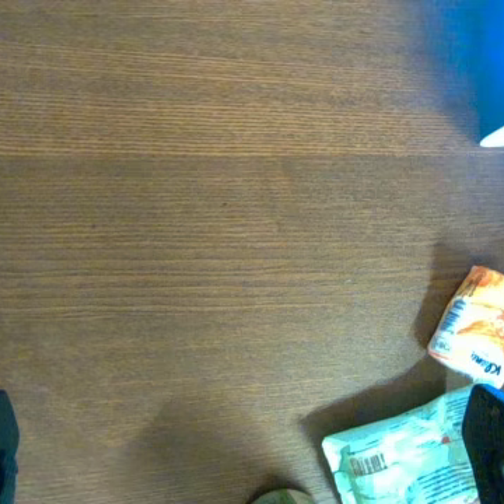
(1) I need the distance between the fingertips and the orange packet seen at (496,310). Reply in plain English.
Solution: The orange packet seen at (496,310) is 28.5 centimeters away.
